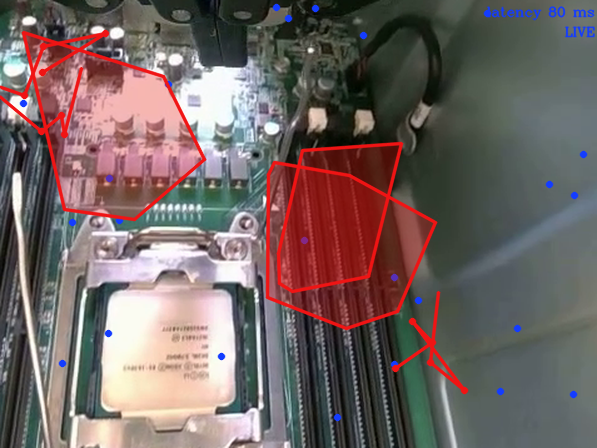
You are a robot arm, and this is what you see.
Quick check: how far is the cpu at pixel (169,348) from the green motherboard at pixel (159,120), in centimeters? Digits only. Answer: 9.1
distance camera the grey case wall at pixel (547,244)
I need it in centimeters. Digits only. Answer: 13.2
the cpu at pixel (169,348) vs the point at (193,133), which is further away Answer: point at (193,133)
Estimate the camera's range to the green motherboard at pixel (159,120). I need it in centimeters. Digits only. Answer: 19.6
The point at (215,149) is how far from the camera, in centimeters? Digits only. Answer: 20.1
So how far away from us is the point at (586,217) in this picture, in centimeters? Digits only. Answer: 12.0
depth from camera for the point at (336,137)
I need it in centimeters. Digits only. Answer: 20.7
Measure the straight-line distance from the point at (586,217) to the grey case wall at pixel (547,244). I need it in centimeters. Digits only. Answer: 1.4
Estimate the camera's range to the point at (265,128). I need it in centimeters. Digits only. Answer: 20.7
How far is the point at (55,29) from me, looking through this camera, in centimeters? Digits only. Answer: 19.5
